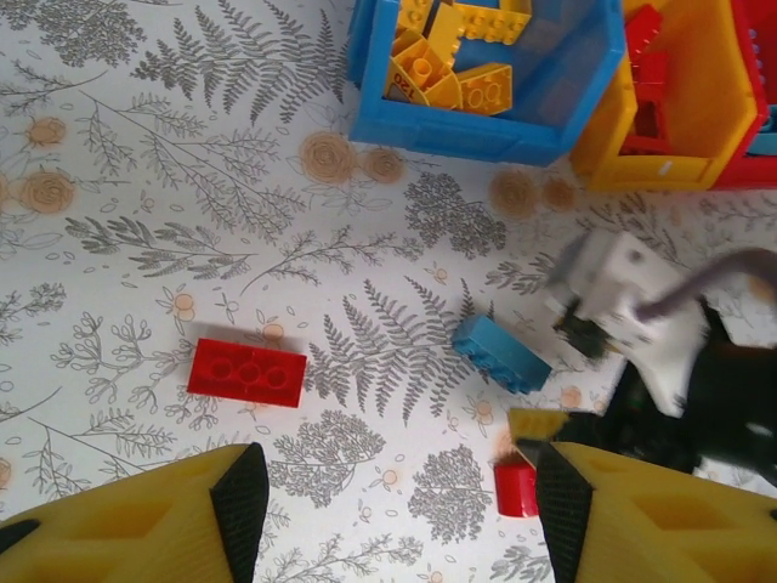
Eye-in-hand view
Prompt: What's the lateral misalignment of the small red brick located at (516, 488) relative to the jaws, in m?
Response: right by 0.08

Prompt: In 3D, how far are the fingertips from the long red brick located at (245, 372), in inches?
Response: 8

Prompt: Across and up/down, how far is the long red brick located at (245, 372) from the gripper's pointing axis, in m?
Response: left by 0.09, then down by 0.09

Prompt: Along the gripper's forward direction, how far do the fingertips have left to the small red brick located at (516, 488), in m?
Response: 0.16

